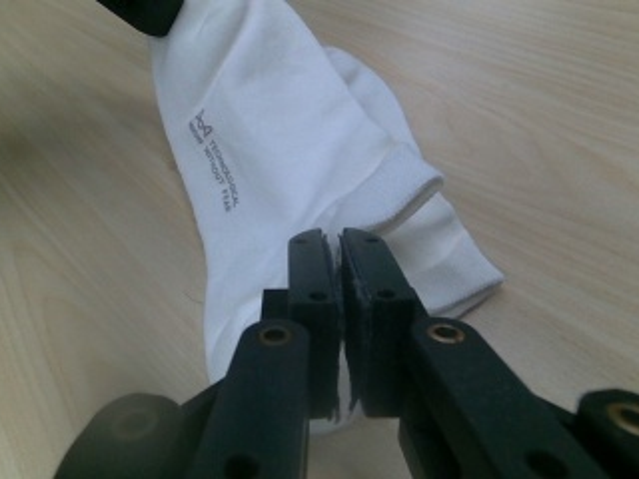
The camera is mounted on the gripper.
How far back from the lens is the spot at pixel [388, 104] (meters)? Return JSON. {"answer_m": 0.204}
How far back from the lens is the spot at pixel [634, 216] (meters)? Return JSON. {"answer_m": 0.155}
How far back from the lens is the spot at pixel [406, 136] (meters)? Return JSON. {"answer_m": 0.191}
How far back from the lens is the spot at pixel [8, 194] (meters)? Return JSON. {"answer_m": 0.219}
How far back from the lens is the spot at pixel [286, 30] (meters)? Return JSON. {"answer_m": 0.173}
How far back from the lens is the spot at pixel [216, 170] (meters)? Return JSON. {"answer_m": 0.170}
